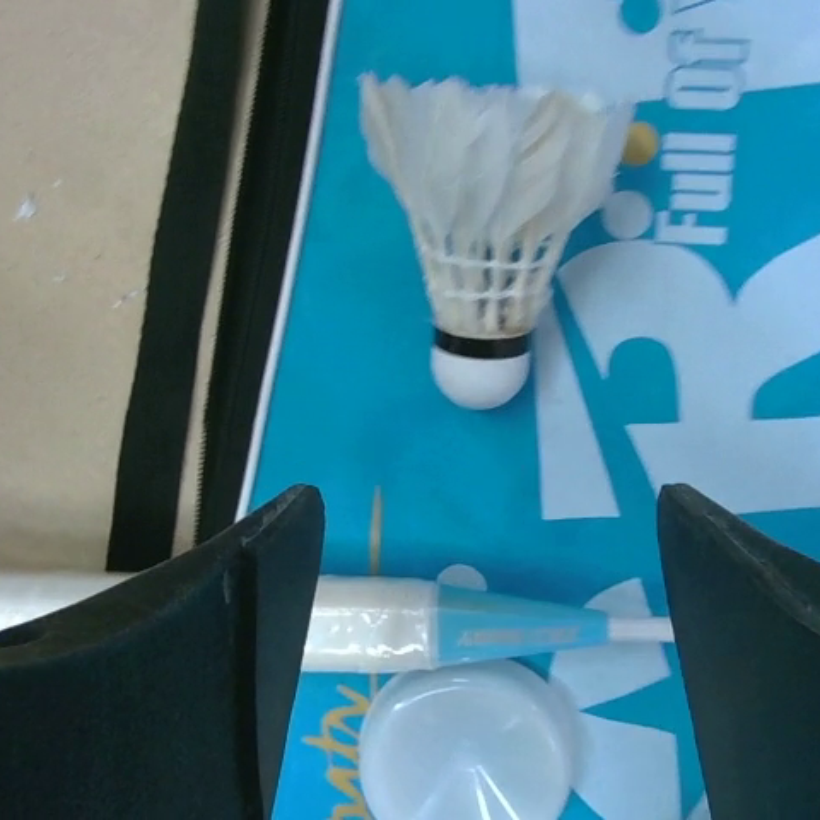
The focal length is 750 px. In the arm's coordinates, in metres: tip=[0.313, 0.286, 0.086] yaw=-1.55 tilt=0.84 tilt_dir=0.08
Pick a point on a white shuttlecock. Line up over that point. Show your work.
White shuttlecock: pixel (491, 222)
Where the gripper would land: (506, 460)
Gap right in the picture: about -0.001 m
Gap up in the picture: about 0.060 m
Picture right, in the arm's axes = (cos(yaw), sin(yaw)) = (cos(-1.55), sin(-1.55)) = (0.021, -1.000)
Picture up, in the arm's axes = (-sin(yaw), cos(yaw)) = (1.000, 0.021)
Move = gap right * picture right + gap up * picture up = -0.001 * (0.021, -1.000) + 0.060 * (1.000, 0.021) = (0.060, 0.002) m
Target = tip + move = (0.313, 0.286) + (0.060, 0.002) = (0.373, 0.288) m
Distance to move = sqrt(0.060^2 + 0.002^2) = 0.060 m
Lined up before the move (within 0.02 m)? 0.060 >= 0.02, so no
